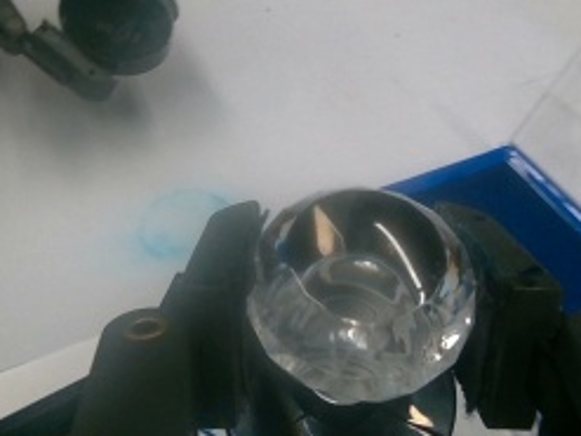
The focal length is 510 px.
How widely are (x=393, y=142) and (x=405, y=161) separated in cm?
1.6

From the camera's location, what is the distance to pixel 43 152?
27.9cm

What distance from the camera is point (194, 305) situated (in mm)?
76

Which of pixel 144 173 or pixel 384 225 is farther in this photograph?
pixel 144 173

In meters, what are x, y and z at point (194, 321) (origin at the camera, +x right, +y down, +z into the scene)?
(-0.014, 0.015, 0.076)

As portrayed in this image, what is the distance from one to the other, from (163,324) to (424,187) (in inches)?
7.72

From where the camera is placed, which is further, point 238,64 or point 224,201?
point 238,64

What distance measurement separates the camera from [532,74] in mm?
338

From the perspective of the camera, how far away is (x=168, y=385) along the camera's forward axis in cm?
6.0

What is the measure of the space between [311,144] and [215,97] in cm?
7.1

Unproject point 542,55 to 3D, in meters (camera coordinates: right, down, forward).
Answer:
(0.176, -0.114, 0.354)

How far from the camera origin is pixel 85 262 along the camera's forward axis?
23.3 centimetres

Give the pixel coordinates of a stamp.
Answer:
(358, 293)

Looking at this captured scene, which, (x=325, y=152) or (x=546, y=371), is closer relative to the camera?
(x=546, y=371)

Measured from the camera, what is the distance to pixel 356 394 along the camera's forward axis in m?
0.08

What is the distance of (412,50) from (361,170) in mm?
127

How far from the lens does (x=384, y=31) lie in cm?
36.7

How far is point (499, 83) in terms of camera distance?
330 mm
